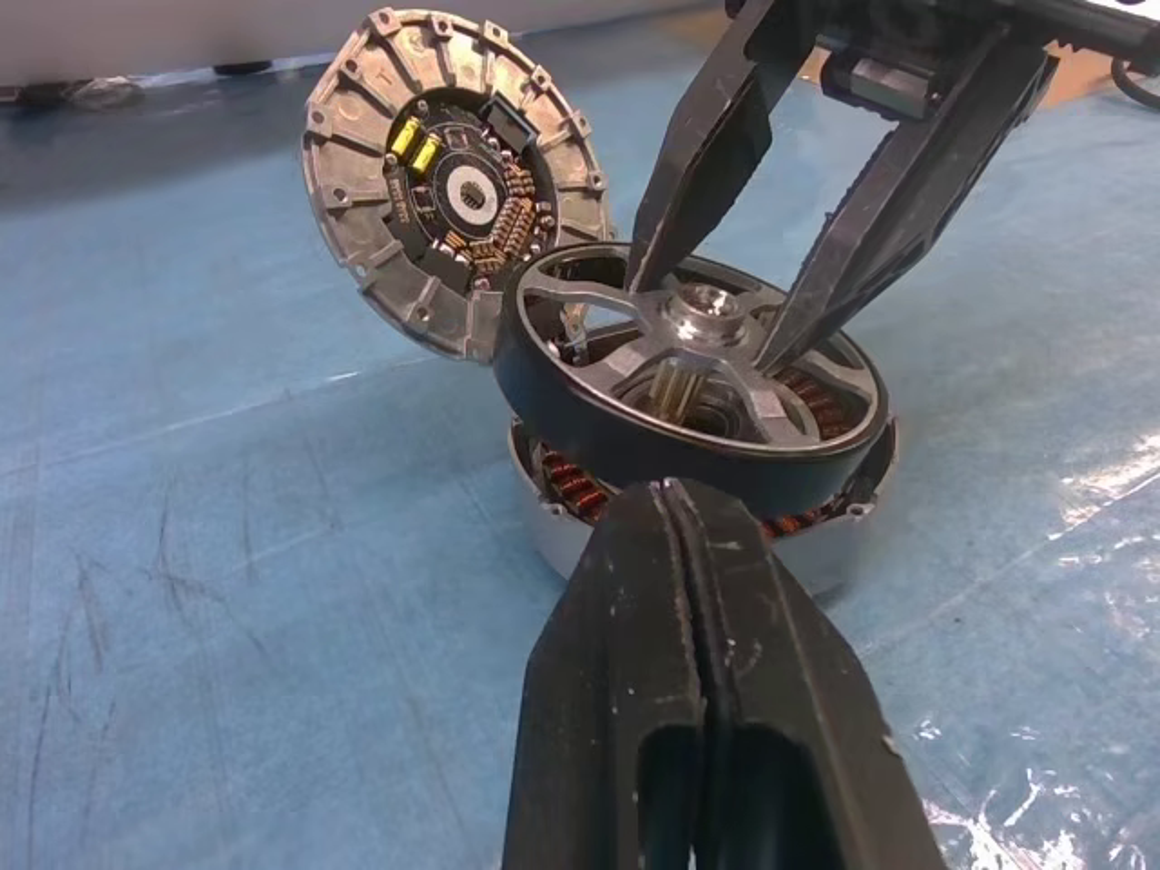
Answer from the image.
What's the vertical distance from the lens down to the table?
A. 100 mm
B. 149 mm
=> B
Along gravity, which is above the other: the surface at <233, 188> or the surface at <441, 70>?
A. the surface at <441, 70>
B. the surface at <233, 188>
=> A
